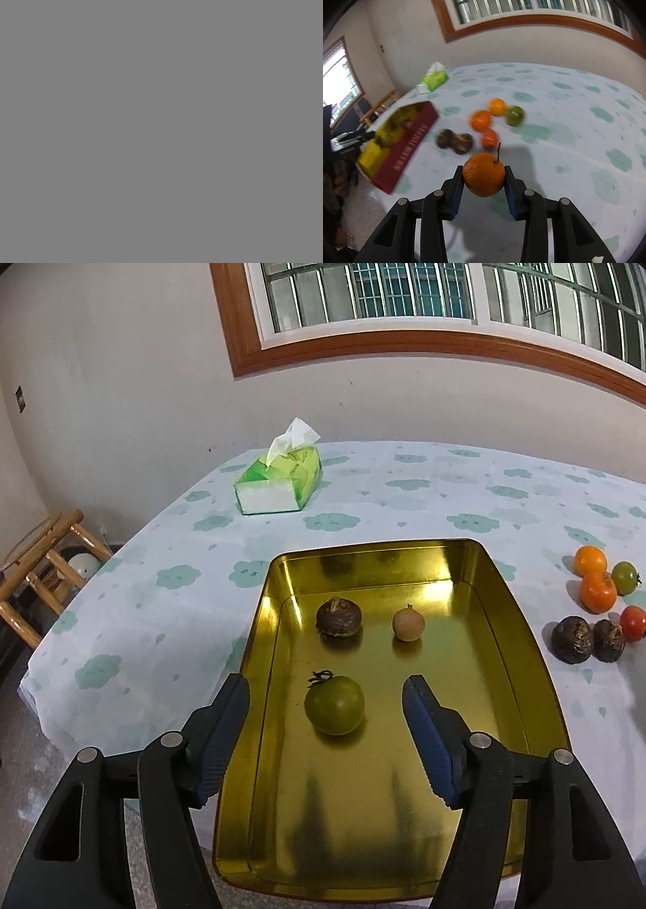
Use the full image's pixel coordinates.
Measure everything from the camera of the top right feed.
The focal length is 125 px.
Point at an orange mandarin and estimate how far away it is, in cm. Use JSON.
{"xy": [484, 177], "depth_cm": 9.5}
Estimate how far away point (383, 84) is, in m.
1.881
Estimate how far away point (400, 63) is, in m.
1.401
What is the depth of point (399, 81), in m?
1.828
